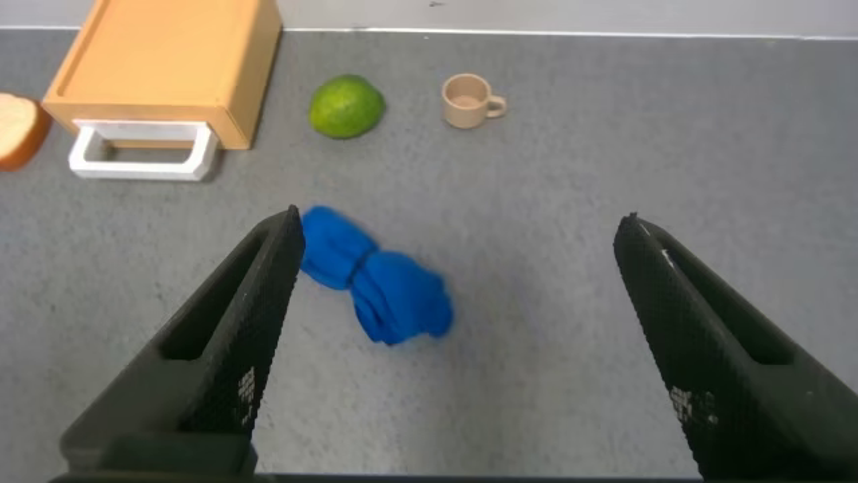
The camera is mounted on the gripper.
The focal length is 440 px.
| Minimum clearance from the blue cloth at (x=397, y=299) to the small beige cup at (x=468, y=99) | 18 cm |
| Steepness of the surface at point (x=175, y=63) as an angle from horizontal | 1 deg |
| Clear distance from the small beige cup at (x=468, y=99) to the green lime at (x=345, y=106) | 7 cm |
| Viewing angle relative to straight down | 25 deg |
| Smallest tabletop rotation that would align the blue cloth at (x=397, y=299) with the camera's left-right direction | 34 deg |
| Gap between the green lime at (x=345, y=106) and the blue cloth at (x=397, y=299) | 11 cm |
